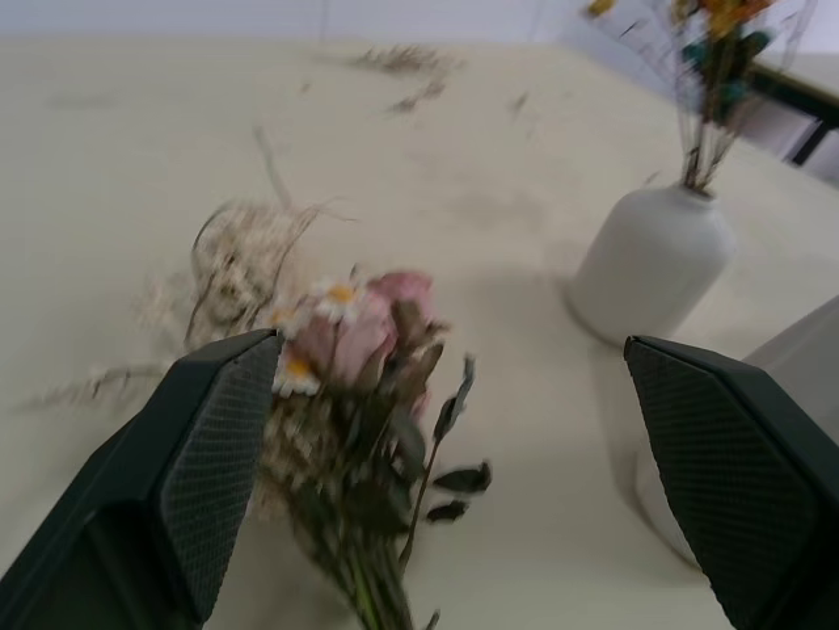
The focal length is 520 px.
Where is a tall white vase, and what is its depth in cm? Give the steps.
Location: (662, 246)
Edge pixels: (602, 337), (698, 194)
Size in pixels = sqrt((698 - 602)^2 + (337 - 194)^2) = 172 px
Physical size: about 9.7 cm
Depth = focal length * physical size / size in pixels = 520 * 9.7 / 172 = 29.3 cm
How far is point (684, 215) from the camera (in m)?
0.281
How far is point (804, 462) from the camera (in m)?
0.060
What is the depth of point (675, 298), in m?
0.293
